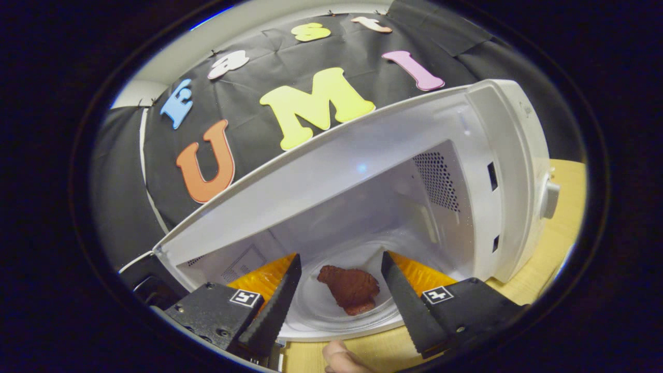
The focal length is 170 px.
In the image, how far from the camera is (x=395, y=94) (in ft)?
1.524

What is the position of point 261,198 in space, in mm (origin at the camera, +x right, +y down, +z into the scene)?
(-40, 5, 85)

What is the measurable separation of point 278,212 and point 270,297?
0.061 m

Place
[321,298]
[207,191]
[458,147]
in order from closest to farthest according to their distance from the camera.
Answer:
[458,147]
[321,298]
[207,191]

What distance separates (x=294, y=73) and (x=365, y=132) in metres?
0.670

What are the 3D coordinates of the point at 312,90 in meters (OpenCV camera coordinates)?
(-0.077, -0.404, 0.486)

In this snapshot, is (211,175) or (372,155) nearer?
(372,155)

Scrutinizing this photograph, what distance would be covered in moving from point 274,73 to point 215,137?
0.382 m

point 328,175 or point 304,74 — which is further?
point 304,74

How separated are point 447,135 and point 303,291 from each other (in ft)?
1.061

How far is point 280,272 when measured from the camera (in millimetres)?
110

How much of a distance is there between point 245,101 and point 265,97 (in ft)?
0.272

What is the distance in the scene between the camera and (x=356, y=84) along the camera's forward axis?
475 millimetres

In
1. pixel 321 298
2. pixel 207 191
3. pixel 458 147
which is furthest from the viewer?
pixel 207 191

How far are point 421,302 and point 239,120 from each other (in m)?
0.673

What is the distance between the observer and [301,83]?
1.596 feet

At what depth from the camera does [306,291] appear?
0.244 metres

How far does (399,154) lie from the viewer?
0.081 metres

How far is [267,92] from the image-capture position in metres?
0.489

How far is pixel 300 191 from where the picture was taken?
0.084 m

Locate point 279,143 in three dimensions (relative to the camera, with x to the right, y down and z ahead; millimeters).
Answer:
(-175, -172, 498)

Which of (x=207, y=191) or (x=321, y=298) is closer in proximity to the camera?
(x=321, y=298)

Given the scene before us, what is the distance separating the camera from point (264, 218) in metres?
0.086
